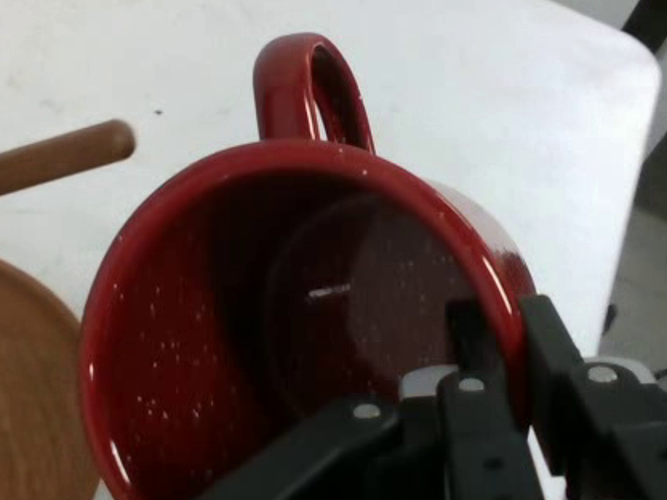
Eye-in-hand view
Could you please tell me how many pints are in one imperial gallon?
Eight imperial pints.

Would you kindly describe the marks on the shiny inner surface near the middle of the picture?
It is dotted with small, light-coloured specks.

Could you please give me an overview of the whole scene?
A shiny red mug fills much of the view, with its opening facing the camera and its handle pointing toward the top. Black gripper jaws are at its rim in the lower right. Behind it is a white surface, with a brown rod-like object and a brown rounded object at the left edge.

Compute the depth of the red mug located at (x=311, y=321) in camera coordinates.
259mm.

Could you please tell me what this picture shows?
The picture shows a glossy red mug at the black jaws of a gripper, above a white surface with brown objects to the left.

